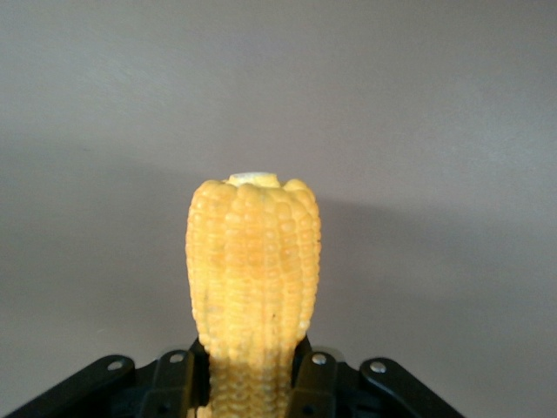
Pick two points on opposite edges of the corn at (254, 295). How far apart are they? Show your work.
Real size ≈ 4.6 cm
Endpoints: (191, 295), (315, 295)
Size in pixels = 315 - 191 = 124 px
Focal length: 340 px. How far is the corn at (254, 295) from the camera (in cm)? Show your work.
Depth = focal length × real size / size in pixels = 340 × 4.6 / 124 = 12.6 cm
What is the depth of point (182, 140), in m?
0.242
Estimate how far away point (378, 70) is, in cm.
22.9
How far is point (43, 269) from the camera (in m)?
0.264
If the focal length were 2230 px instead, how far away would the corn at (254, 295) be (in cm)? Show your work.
Depth = focal length × real size / size in pixels = 2230 × 4.6 / 124 = 82.7 cm
